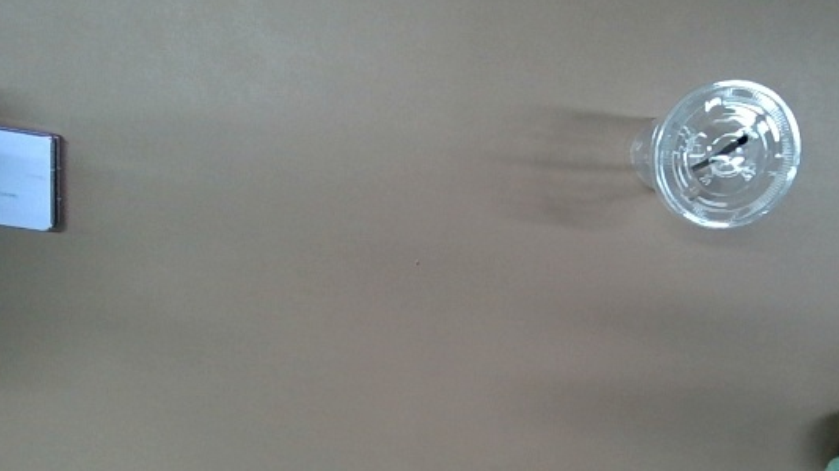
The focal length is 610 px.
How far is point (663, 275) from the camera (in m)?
0.573
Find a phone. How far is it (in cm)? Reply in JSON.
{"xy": [13, 162], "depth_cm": 53.0}
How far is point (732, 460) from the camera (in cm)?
61.9
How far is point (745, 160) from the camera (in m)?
0.407
